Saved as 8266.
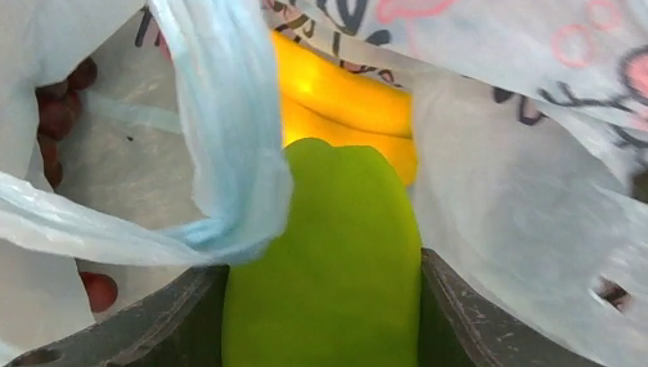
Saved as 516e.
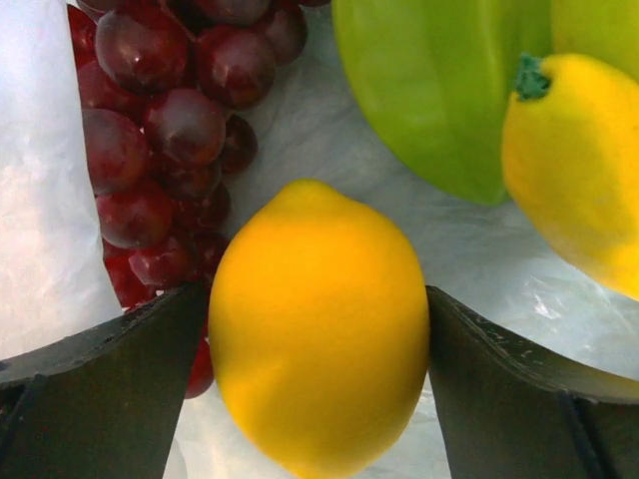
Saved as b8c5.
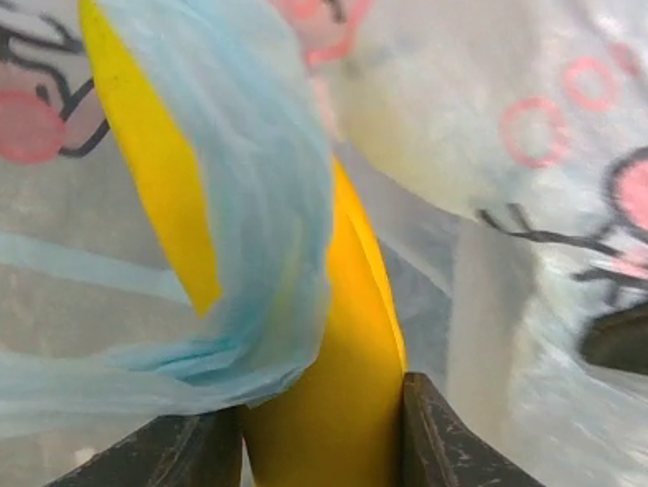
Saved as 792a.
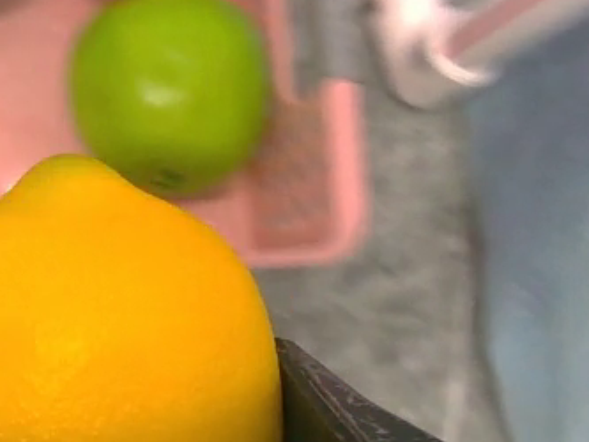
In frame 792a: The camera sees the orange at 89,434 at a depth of ten centimetres.
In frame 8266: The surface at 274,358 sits twelve centimetres from the camera.
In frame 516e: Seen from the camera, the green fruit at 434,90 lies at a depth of eleven centimetres.
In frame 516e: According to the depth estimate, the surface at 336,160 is fifteen centimetres from the camera.
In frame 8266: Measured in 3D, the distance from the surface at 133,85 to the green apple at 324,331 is twenty-six centimetres.
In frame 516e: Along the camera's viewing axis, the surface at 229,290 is twelve centimetres out.
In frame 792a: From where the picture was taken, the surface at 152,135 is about twenty-seven centimetres away.
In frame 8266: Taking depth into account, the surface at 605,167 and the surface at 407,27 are eight centimetres apart.
